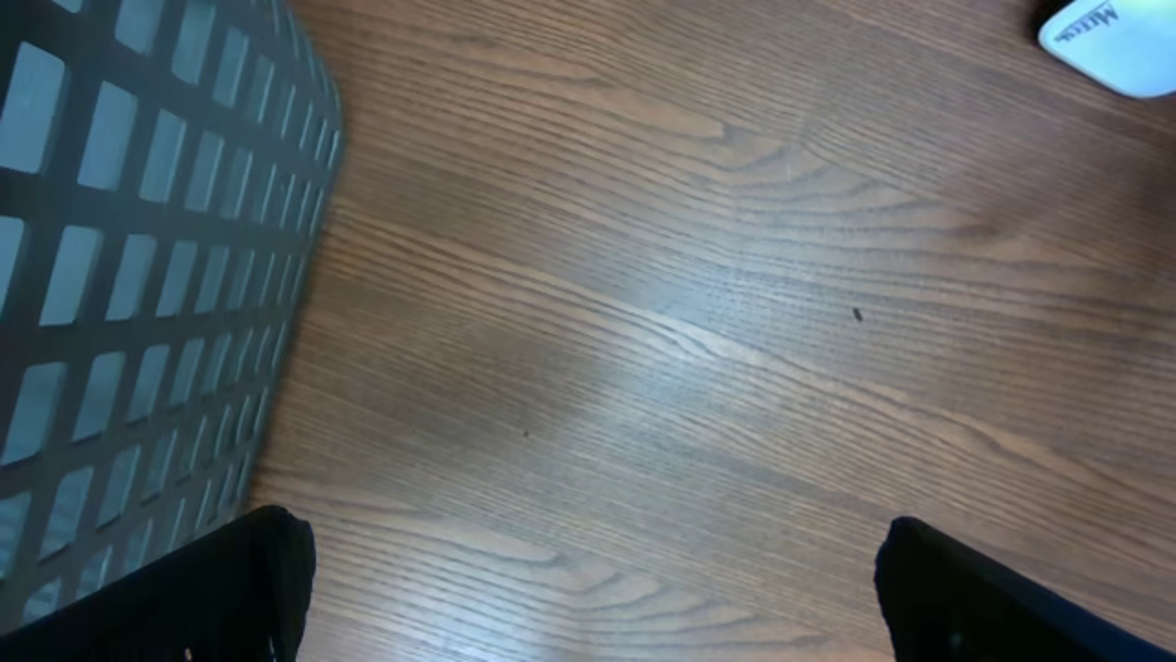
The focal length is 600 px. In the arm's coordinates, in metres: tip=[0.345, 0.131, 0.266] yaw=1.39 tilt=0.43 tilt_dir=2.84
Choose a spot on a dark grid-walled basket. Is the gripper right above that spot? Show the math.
Dark grid-walled basket: at (173, 138)
Going straight down, the gripper lands at: (562, 373)
Gap right in the picture ≈ -0.123 m
Gap up in the picture ≈ 0.089 m
Picture right, in the arm's axes = (cos(yaw), sin(yaw)) = (cos(1.39), sin(1.39)) = (0.180, 0.984)
Picture up, in the arm's axes = (-sin(yaw), cos(yaw)) = (-0.984, 0.180)
Move = gap right × picture right + gap up × picture up = -0.123 × (0.180, 0.984) + 0.089 × (-0.984, 0.180) = (-0.110, -0.105) m
New position = tip + move = (0.345, 0.131) + (-0.110, -0.105) = (0.235, 0.026) m
Length of the move = √((-0.110)² + (-0.105)²) = 0.152 m
Lined up (within 0.02 m)? 0.152 ≥ 0.02, so no
